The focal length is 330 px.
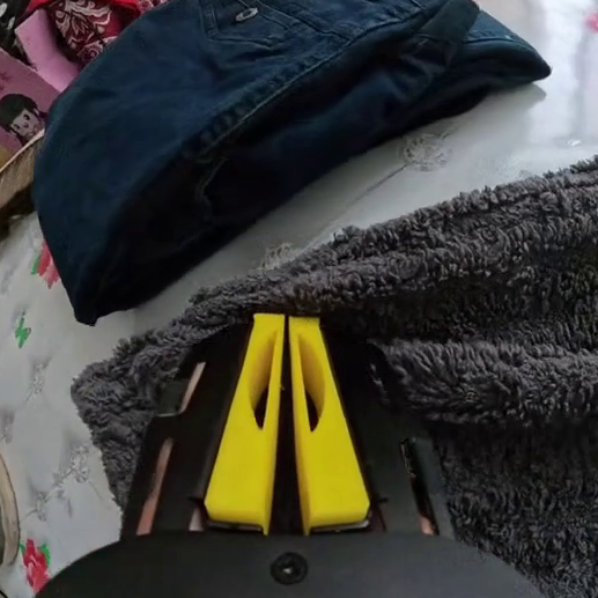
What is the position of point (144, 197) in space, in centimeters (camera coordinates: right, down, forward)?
(-7.6, -5.0, 14.5)

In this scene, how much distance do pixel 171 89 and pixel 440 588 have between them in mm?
234

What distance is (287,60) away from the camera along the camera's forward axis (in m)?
0.14

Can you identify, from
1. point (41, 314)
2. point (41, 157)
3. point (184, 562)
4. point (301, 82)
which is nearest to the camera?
point (184, 562)

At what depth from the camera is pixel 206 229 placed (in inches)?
6.80

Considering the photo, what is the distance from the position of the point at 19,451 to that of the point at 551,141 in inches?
20.13

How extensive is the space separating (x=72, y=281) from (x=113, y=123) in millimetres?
103

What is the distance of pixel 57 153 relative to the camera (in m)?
0.19

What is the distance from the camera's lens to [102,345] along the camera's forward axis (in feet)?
0.71

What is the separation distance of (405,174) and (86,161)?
0.639 feet

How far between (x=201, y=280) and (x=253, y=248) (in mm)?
39

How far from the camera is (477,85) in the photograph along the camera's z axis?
5.79 inches

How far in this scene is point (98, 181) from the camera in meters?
0.16

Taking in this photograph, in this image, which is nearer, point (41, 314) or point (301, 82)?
point (301, 82)

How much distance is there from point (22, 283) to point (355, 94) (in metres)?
0.41

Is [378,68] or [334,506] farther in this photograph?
[378,68]

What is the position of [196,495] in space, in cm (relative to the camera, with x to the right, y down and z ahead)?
(-2.2, 4.2, 5.9)

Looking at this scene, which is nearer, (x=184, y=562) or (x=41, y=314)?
(x=184, y=562)

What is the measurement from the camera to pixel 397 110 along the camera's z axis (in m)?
0.15

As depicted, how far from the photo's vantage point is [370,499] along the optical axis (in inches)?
2.44

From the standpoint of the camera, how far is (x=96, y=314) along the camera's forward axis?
18.5cm

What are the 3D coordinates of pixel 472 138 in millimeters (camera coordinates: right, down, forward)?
(99, -93, 159)

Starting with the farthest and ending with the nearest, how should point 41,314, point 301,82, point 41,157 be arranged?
1. point 41,314
2. point 41,157
3. point 301,82
